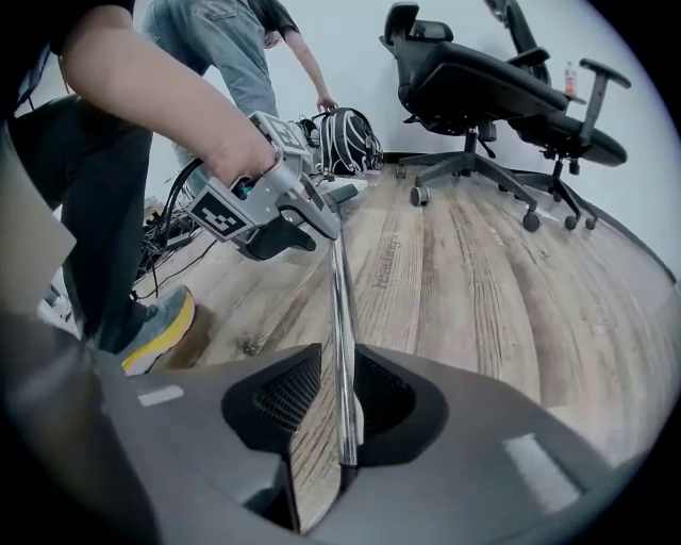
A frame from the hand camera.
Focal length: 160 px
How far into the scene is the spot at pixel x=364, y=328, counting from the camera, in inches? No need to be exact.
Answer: 9 in from the camera.
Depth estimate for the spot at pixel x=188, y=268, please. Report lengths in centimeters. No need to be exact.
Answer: 42 cm from the camera.
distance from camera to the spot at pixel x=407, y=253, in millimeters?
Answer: I'd say 326 mm.
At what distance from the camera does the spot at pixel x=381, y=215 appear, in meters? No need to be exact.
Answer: Estimated at 0.47 m.
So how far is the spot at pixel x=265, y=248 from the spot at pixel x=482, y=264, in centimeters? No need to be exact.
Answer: Just about 40 cm.
